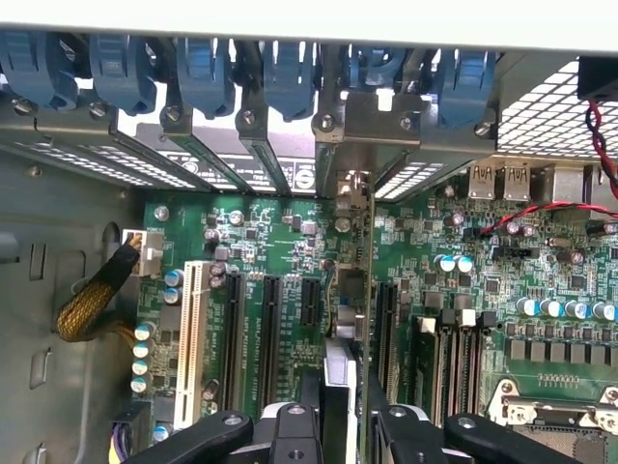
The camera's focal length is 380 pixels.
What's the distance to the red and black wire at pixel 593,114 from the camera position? 9.1cm
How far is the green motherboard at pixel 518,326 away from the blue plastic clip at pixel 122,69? 21.4cm
